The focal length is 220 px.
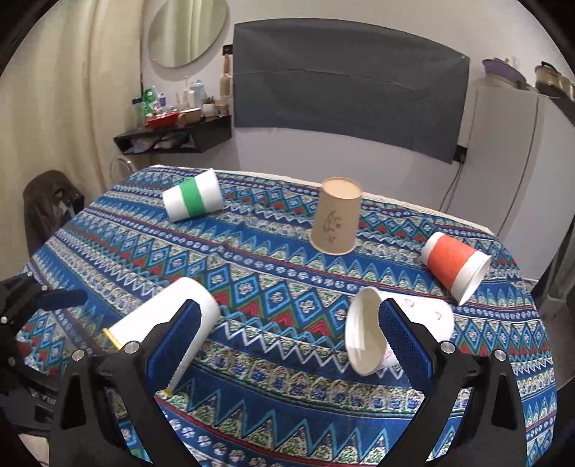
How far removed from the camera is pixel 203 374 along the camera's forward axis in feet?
0.522

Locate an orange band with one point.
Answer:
[456, 265]

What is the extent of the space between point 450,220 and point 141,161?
1.492 metres

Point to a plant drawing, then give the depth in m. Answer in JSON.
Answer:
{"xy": [336, 220], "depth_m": 0.262}

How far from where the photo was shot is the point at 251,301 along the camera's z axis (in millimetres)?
230

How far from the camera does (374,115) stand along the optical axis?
0.843 metres

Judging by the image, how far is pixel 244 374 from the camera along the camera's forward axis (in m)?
0.165

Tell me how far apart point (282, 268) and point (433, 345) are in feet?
0.706

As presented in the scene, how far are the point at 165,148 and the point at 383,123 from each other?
106.6cm

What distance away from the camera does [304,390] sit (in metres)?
0.155

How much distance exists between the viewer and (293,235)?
1.063 feet

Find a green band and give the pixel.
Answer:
[191, 199]

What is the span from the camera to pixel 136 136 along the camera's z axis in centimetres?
87.4

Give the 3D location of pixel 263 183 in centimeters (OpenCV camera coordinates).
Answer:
(-5.0, -11.9, 46.3)

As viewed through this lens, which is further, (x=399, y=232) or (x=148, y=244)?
(x=399, y=232)

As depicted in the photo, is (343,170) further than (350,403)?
Yes

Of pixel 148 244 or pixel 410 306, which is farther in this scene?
pixel 148 244

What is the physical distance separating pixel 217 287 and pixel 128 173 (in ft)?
4.065

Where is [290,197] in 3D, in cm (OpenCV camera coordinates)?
(0.7, -7.8, 41.0)

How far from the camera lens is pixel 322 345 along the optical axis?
0.631 ft
